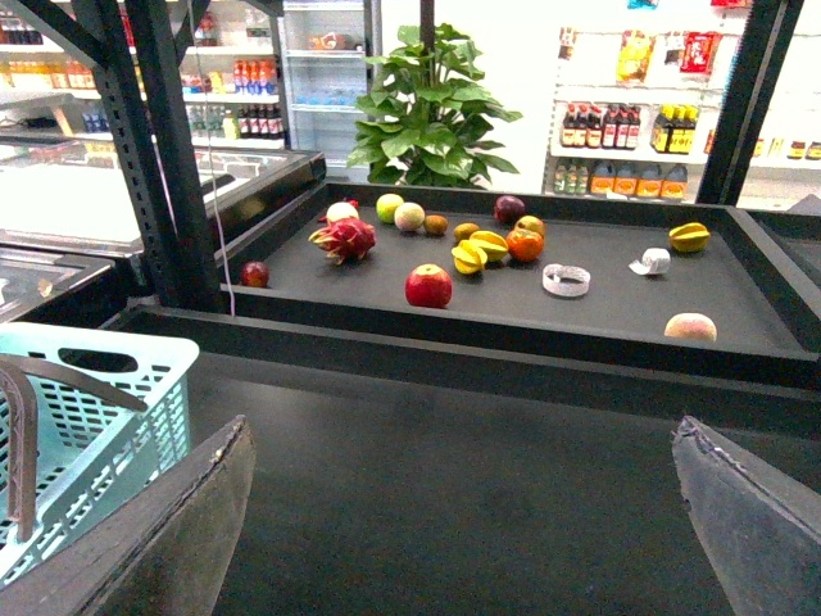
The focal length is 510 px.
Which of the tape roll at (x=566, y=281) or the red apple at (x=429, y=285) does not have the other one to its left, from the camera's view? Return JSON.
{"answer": "the red apple"}
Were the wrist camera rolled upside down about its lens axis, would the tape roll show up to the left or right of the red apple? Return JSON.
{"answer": "left"}
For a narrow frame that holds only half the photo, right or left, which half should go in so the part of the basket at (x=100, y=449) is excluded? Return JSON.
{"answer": "right"}
